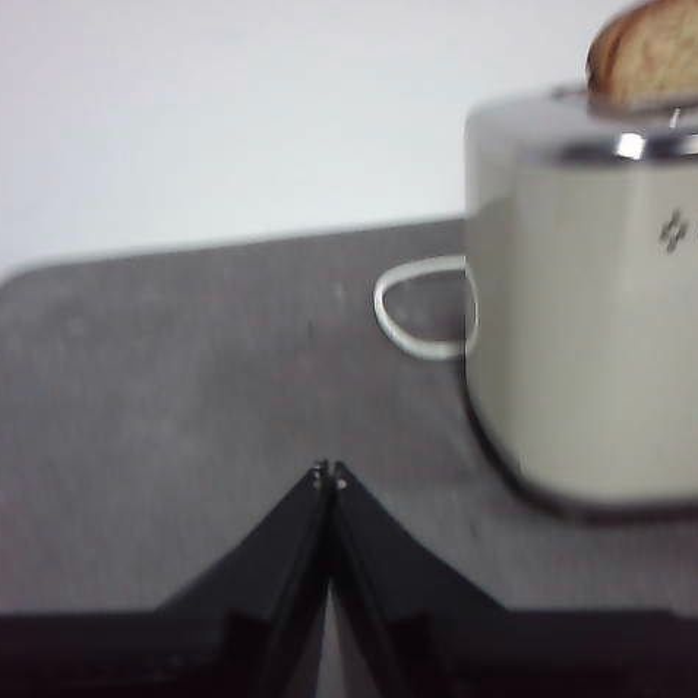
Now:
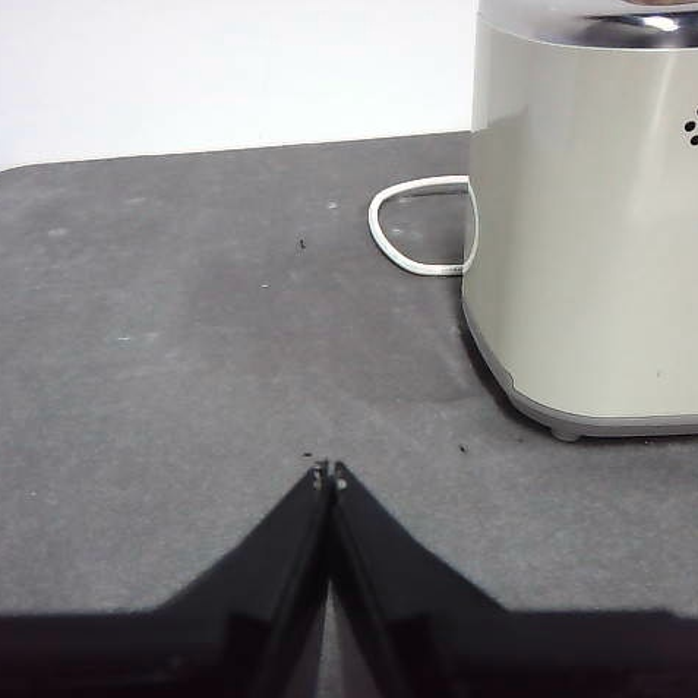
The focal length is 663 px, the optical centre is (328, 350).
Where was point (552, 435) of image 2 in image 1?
[561, 516]
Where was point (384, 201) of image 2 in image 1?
[388, 287]
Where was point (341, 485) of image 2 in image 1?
on the gripper
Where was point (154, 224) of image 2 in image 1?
[168, 316]
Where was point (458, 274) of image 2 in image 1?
[461, 358]
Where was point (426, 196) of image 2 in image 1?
[429, 281]
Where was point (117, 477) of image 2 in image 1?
[137, 570]
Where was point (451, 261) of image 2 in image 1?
[454, 343]
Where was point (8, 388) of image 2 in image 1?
[30, 482]
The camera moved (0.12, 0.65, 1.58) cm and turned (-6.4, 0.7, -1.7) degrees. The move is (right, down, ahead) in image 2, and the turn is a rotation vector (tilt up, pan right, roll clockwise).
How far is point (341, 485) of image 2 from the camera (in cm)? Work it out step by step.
Same point in image 1: it moves with the camera, so can't triangulate
Estimated depth ~ 11.8 cm
